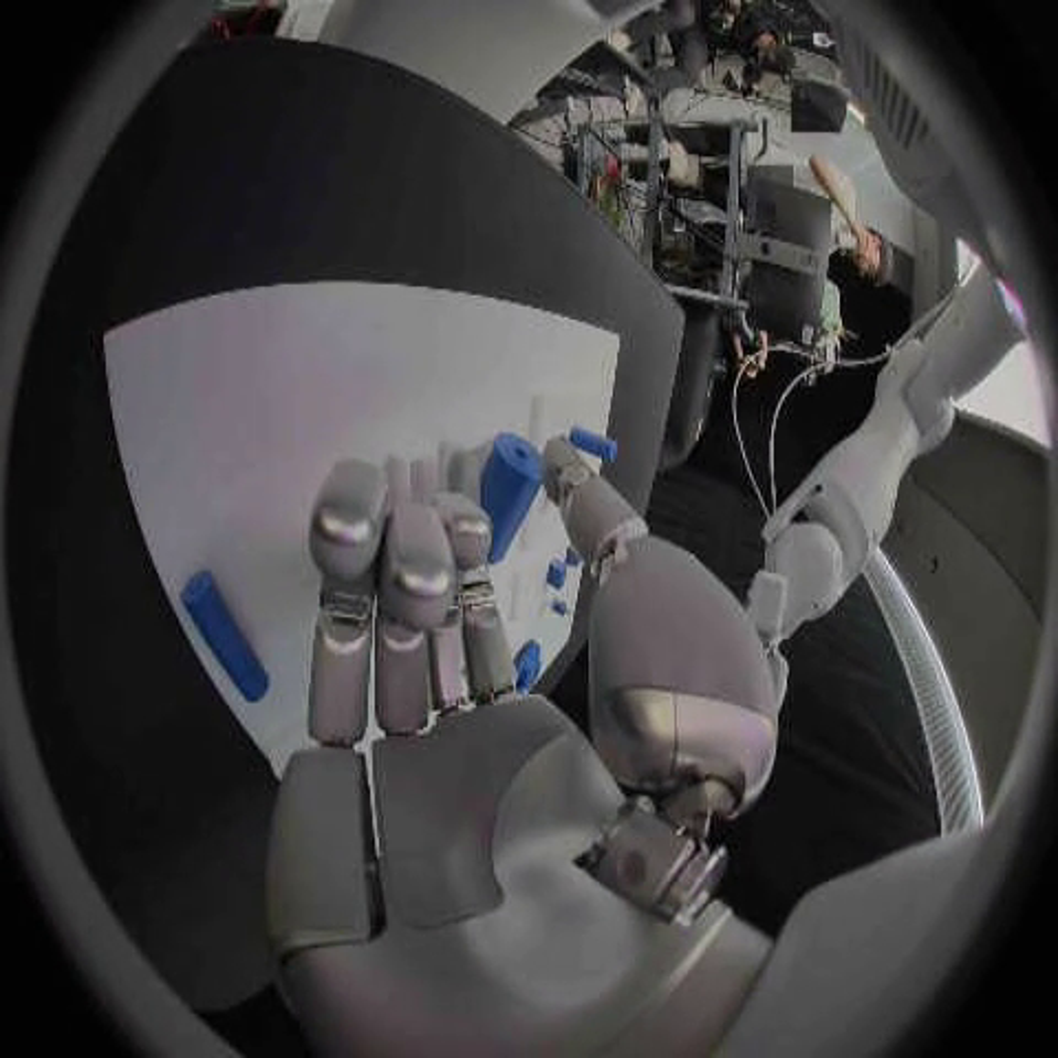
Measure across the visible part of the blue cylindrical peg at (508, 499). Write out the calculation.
Real span: about 2.9 cm
Edge pixels: (481, 490), (529, 506)
Span in the image = sqrt((529 - 481)^2 + (506 - 490)^2) = 51 px
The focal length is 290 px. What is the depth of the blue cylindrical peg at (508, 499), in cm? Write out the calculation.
Depth = focal length * real span / span in the image = 290 * 2.9 / 51 = 16.5 cm
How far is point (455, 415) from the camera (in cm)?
16.0
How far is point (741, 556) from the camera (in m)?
1.688
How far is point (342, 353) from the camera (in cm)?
10.1
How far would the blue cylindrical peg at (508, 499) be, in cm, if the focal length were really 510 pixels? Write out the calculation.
Depth = focal length * real span / span in the image = 510 * 2.9 / 51 = 29.0 cm
